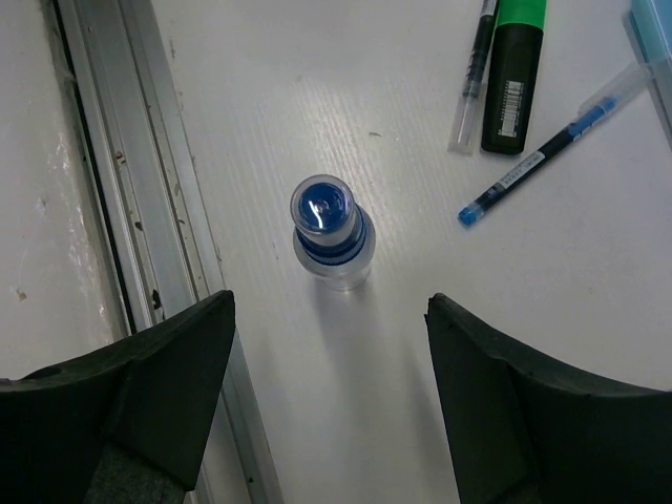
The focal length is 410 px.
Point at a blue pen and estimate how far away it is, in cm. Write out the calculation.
Position in the image: (626, 86)
Opposite edges: (461, 223), (651, 65)
Size in pixels = √((651 - 461)² + (223 - 65)²) = 247 px
True size ≈ 15.0 cm
Depth = focal length × true size / size in pixels = 410 × 15.0 / 247 = 24.9 cm
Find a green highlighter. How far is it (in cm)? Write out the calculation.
Position in the image: (519, 32)
Opposite edges: (490, 71), (536, 79)
Size in pixels = √((536 - 490)² + (79 - 71)²) = 47 px
True size ≈ 2.6 cm
Depth = focal length × true size / size in pixels = 410 × 2.6 / 47 = 22.7 cm
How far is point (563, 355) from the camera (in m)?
0.224
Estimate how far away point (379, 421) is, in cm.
22.2
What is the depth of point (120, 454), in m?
0.076
